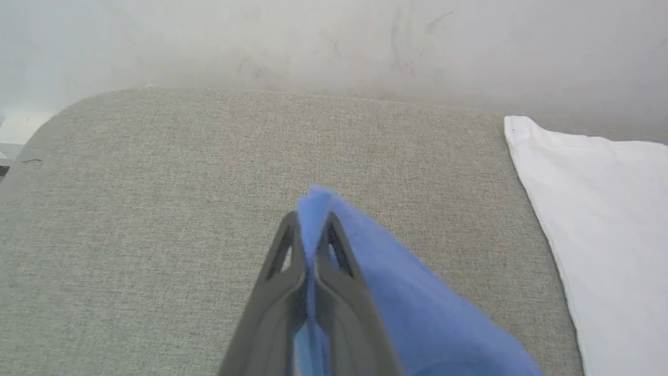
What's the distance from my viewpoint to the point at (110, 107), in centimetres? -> 28.3 centimetres, roughly.
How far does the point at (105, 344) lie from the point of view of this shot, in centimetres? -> 18.3 centimetres.
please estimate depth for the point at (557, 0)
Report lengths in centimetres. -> I'd say 30.6 centimetres.
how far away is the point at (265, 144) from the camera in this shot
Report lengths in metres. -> It's 0.262 metres away.
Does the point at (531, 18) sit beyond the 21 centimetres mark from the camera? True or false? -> true
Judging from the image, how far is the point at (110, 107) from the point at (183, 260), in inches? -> I get 6.2 inches.
